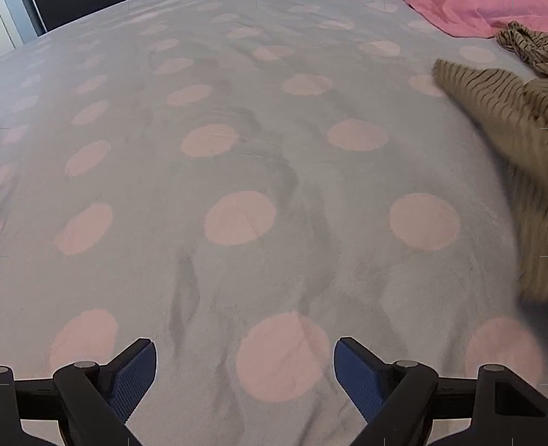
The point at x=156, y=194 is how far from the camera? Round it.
Approximately 17 inches.
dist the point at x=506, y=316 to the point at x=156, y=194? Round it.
Around 15 inches, point to point.
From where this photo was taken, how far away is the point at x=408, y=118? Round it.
19 inches or so.
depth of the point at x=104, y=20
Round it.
About 43 inches.
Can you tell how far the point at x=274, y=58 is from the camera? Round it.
Its depth is about 25 inches.
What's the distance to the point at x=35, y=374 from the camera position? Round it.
11 inches or so.
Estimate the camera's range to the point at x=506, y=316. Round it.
11 inches or so.
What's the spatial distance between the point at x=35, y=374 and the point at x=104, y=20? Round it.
Just about 46 inches.
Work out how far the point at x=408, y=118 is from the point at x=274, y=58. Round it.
roughly 11 inches
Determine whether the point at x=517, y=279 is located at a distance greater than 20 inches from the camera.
No
